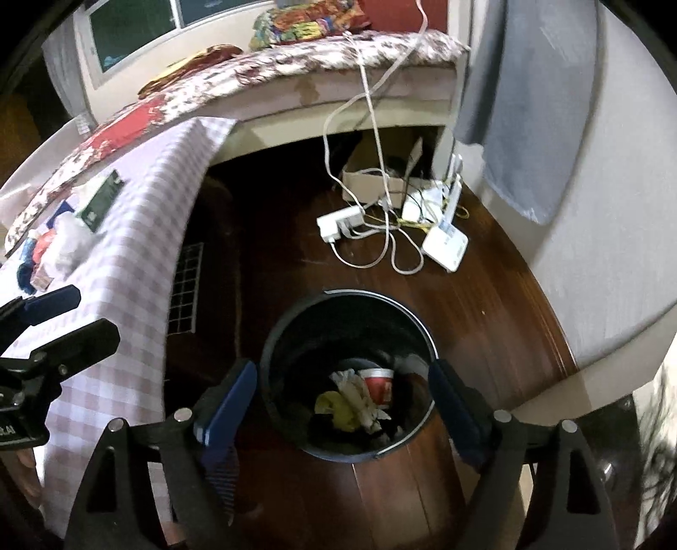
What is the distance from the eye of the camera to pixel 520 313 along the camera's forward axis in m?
0.581

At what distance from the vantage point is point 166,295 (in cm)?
25.6

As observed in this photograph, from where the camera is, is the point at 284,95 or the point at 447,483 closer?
the point at 447,483

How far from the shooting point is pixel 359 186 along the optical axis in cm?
75.6

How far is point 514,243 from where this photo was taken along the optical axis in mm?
607

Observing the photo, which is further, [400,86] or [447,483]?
[400,86]

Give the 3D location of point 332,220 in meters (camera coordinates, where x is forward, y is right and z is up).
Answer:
(0.722, -0.026, 0.203)

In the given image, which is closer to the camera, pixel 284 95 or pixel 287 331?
pixel 287 331

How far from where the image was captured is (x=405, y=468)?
0.435m

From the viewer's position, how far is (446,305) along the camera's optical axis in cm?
61.8

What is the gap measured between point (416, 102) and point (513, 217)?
419 mm

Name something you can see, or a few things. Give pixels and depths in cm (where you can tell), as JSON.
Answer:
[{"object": "crumpled white wad", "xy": [70, 246]}, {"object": "black bin", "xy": [351, 293], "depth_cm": 37.4}, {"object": "white power strip", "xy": [334, 220], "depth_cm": 72.0}, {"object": "cardboard box", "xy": [372, 180], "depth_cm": 73.7}, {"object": "checked tablecloth", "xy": [127, 262], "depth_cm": 20.3}, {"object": "red paper cup", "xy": [379, 383], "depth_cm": 47.9}]

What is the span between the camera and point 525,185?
31.7cm

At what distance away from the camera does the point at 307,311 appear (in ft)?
1.234

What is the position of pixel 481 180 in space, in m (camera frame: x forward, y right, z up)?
(0.667, 0.434, 0.344)

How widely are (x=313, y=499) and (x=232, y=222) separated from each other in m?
0.734

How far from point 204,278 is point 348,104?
0.585 meters

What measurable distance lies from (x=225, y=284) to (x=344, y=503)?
22.56 inches
